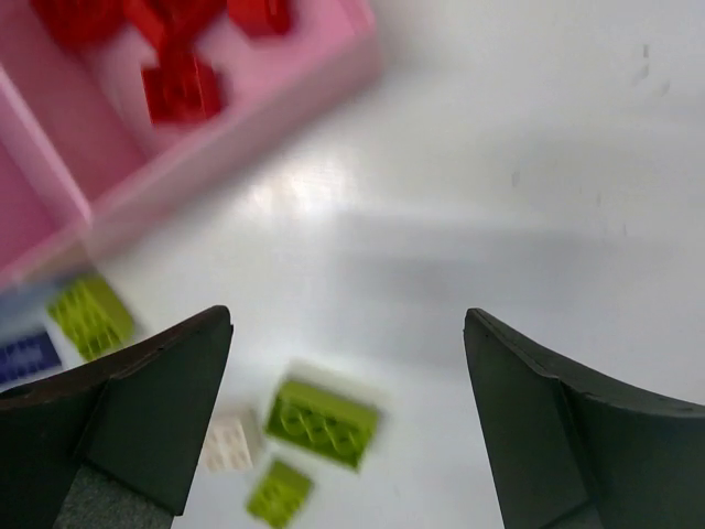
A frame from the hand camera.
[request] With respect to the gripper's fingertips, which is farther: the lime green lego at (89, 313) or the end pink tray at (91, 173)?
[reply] the lime green lego
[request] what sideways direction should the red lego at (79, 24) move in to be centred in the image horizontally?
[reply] right
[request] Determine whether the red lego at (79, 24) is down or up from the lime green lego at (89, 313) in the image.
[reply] up
